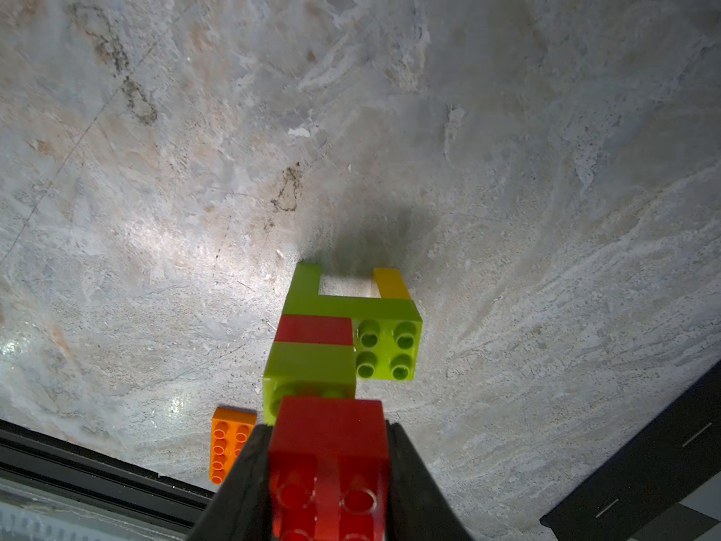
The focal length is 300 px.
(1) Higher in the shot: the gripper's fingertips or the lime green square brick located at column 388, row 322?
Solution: the lime green square brick located at column 388, row 322
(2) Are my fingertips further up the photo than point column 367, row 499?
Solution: yes
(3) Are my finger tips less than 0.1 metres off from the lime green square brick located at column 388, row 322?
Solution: yes
